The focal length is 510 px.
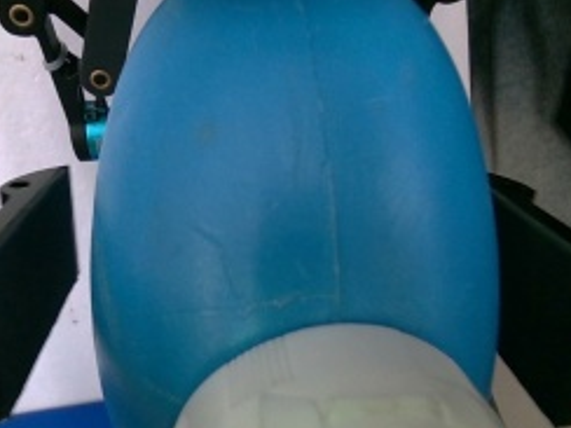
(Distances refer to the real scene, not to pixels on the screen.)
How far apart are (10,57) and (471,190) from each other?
22.2 cm

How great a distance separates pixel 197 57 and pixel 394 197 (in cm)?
3.2

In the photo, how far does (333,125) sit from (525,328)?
50 millimetres

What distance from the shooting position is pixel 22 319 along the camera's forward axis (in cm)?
8.5

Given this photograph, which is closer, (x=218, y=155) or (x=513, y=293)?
(x=218, y=155)

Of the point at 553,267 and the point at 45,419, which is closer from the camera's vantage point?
the point at 553,267

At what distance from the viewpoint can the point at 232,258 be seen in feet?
0.207

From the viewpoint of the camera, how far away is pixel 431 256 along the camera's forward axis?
69 mm

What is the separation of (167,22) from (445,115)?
42mm

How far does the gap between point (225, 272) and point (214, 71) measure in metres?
0.026

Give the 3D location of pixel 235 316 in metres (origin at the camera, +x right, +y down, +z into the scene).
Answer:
(-0.006, 0.013, 0.063)

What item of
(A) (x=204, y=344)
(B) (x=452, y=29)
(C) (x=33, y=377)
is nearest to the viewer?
(A) (x=204, y=344)

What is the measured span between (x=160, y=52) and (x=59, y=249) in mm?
60

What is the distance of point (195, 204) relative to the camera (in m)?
0.063

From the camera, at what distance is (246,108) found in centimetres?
6.5

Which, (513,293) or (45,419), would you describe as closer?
(513,293)

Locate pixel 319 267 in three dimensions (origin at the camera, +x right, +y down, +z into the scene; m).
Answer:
(0.004, 0.007, 0.065)

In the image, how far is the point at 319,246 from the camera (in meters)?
0.065

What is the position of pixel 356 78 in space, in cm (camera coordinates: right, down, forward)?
(0.9, -1.8, 6.9)

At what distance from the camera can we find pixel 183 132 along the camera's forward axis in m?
0.065

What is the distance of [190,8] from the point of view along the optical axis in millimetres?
71

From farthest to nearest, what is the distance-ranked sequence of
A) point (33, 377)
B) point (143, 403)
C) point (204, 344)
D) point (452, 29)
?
point (33, 377) > point (452, 29) > point (143, 403) > point (204, 344)

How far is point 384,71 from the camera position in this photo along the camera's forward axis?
70 mm
